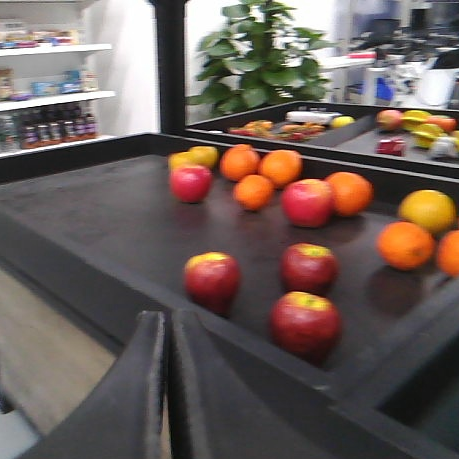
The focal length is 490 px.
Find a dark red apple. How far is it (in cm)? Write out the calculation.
Position in the image: (309, 267)
Endpoints: (280, 264), (337, 272)
Apparent size = √((337 - 280)² + (272 - 264)²) = 58 px
True size ≈ 7.4 cm
Depth = focal length · true size / apparent size = 490 · 7.4 / 58 = 62.5 cm
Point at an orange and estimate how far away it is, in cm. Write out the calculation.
Position in the image: (404, 245)
Endpoints: (386, 226), (423, 263)
Apparent size = √((423 - 386)² + (263 - 226)²) = 52 px
True size ≈ 7.5 cm
Depth = focal length · true size / apparent size = 490 · 7.5 / 52 = 70.7 cm
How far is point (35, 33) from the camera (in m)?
3.108
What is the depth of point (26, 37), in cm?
308.7
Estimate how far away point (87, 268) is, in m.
0.689
